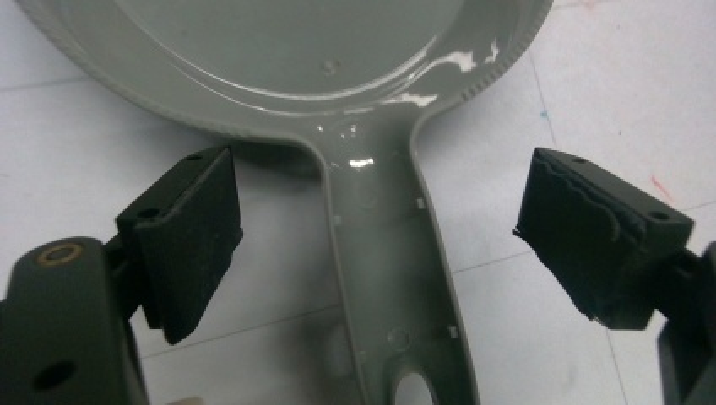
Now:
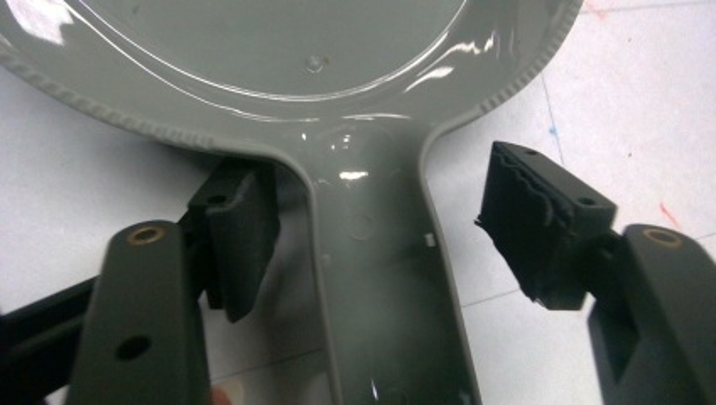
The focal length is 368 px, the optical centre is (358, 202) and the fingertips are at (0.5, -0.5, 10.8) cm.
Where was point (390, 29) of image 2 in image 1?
[392, 32]
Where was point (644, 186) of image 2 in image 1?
[635, 161]
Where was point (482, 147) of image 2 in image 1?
[478, 133]
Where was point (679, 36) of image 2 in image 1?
[670, 21]
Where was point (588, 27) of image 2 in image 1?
[577, 18]
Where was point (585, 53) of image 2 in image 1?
[574, 42]
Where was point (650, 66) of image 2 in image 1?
[640, 51]
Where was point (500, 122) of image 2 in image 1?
[494, 109]
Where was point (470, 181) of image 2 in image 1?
[468, 161]
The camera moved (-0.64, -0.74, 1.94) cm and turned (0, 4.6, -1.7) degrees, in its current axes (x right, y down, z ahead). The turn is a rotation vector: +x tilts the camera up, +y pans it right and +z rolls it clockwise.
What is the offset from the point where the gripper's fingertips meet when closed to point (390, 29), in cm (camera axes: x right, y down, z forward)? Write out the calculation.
Match in image 1: (392, 32)
Lens distortion: small
Corrected for the turn = (392, 32) rotated by (0, -4.6, 1.7) degrees = (367, 33)
Shift in x = 367 - 390 = -23 px
Pixels from centre = 367 - 358 = 9 px
Depth = (focal length × move right - pixels from centre × move ahead) / shift = (368 × (-0.64) - 9 × 1.94) / (-23) = (-235.52 - 17.46) / (-23) = -252.98 / (-23) = 11.0 cm
Right of the camera = (x - centre x) × depth / focal length = (390 - 358) × 11.0 / 368 = 1.0 cm
Down from the camera = (y - centre y) × depth / focal length = (29 - 202) × 11.0 / 368 = -5.2 cm
Offset = (right, down, depth) - fingertips = (1.0, -5.2, 11.0) - (0.5, -0.5, 10.8) = (0.5, -4.7, 0.2) cm
If I closed now, would that point be between the fingertips? no
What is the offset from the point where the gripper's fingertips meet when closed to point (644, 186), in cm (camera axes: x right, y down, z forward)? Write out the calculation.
Match in image 1: (635, 161)
Lens distortion: small
Corrected for the turn = (635, 161) rotated by (0, -4.6, 1.7) degrees = (592, 171)
Shift in x = 592 - 644 = -52 px
Pixels from centre = 592 - 358 = 234 px
Depth = (focal length × move right - pixels from centre × move ahead) / shift = (368 × (-0.64) - 234 × 1.94) / (-52) = (-235.52 - 453.96) / (-52) = -689.48 / (-52) = 13.3 cm
Right of the camera ≈ 10.5 cm
Down from the camera ≈ -0.6 cm
Offset = (right, down, depth) - fingertips = (10.5, -0.6, 13.3) - (0.5, -0.5, 10.8) = (10.0, -0.1, 2.5) cm
If I closed now, would that point be between the fingertips? no
